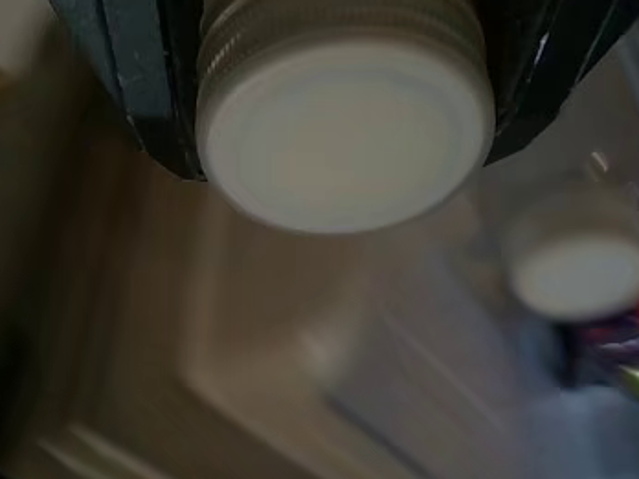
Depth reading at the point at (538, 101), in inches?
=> 3.3 inches.
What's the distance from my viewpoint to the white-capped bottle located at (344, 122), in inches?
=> About 3.3 inches from the camera.
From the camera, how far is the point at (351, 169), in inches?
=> I'd say 3.6 inches.
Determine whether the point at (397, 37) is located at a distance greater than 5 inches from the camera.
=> Nope
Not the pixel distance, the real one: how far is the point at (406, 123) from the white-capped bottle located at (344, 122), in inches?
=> My estimate is 0.3 inches.
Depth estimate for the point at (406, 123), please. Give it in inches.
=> The camera is 3.3 inches from the point at (406, 123).
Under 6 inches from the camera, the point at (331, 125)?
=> Yep
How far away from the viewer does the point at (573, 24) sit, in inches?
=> The point at (573, 24) sits about 2.9 inches away.
